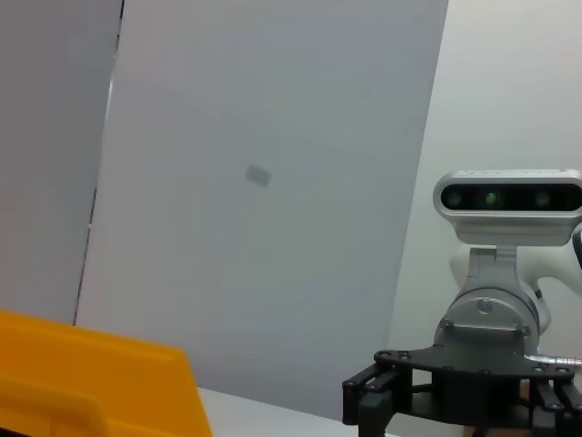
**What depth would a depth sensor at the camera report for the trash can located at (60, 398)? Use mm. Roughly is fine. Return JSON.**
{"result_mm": 399}

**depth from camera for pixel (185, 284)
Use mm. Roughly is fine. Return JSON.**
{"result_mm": 919}

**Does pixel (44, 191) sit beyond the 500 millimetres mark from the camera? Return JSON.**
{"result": true}

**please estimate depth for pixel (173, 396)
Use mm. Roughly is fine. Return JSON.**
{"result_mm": 524}

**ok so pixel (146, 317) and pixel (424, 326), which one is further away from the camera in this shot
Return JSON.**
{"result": "pixel (424, 326)"}

